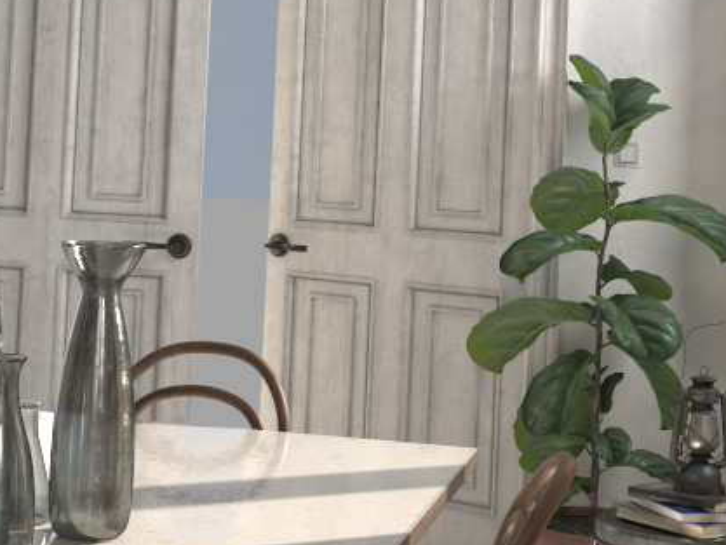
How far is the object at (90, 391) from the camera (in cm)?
203.6
